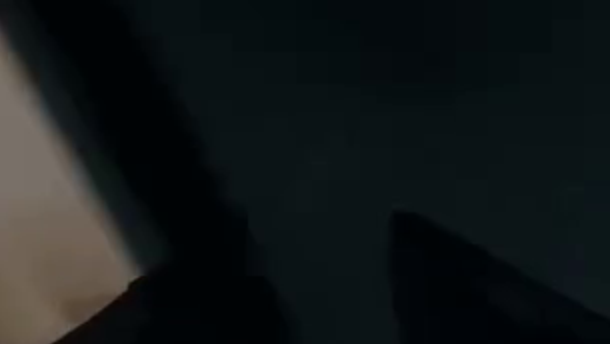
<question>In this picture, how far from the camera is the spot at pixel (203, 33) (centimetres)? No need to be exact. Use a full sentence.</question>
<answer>The range from the camera to the spot at pixel (203, 33) is 15 cm.</answer>
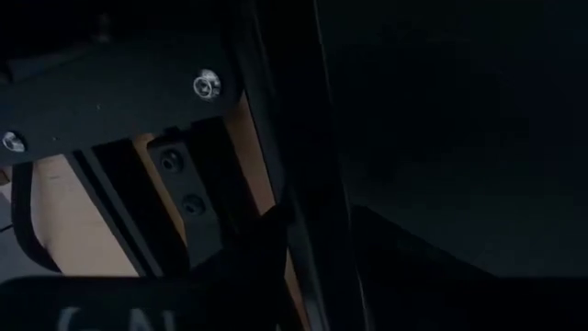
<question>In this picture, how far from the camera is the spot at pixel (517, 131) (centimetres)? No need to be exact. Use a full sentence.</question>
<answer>The range from the camera to the spot at pixel (517, 131) is 11 cm.</answer>
